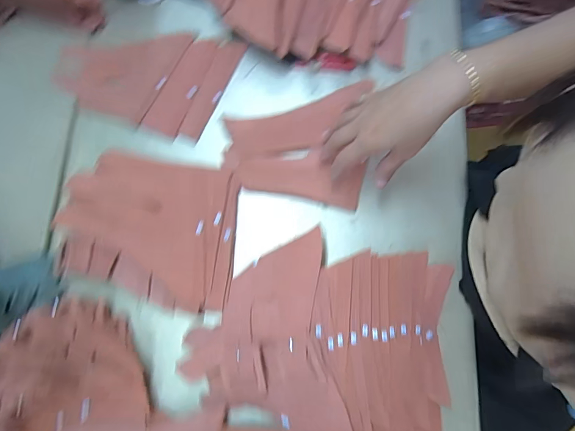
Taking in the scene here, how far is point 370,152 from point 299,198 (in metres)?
0.131

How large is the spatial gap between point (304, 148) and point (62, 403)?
1.323 feet

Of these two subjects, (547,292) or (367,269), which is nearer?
(547,292)

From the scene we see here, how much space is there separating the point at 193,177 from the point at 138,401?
258mm

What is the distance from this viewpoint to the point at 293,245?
421mm

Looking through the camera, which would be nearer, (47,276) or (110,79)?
(47,276)

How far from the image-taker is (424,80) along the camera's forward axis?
0.330m

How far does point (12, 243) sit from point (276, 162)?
13.81 inches

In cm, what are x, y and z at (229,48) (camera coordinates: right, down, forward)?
(-8.1, -23.5, 51.7)

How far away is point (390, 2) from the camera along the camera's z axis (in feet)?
1.633

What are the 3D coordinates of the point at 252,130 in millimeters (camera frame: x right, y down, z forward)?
(-46, -111, 481)

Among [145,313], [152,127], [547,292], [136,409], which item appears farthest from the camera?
[152,127]

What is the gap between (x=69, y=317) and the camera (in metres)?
0.400

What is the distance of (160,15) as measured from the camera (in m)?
0.548

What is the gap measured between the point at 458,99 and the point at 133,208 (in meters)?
0.360

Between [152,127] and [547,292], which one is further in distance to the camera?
[152,127]

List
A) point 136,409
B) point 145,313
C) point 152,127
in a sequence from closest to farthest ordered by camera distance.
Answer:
point 136,409 → point 145,313 → point 152,127

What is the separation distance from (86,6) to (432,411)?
0.665m

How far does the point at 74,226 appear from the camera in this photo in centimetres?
41.9

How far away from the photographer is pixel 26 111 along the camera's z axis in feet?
1.715

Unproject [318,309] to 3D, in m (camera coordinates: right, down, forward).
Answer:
(0.034, 0.102, 0.401)

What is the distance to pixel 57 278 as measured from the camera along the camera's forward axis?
457mm

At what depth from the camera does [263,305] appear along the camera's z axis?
0.405 metres
